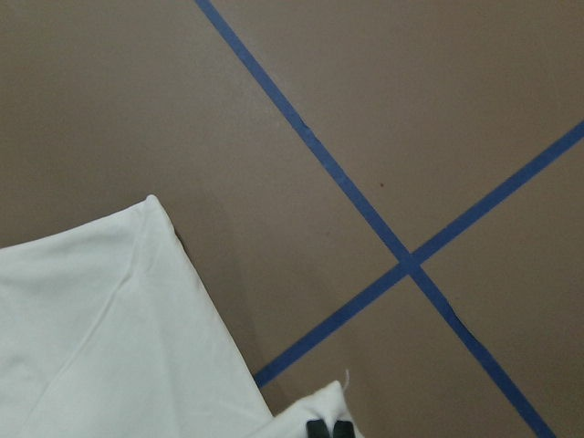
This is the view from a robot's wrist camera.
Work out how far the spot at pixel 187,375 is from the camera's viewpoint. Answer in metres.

0.290 m

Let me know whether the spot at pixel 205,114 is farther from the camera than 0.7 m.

nope

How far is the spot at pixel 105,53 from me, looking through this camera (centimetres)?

35.6 cm

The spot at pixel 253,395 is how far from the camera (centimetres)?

28.3 cm

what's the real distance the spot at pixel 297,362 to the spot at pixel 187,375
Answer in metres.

0.076 m

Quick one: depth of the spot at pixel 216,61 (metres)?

0.346 m

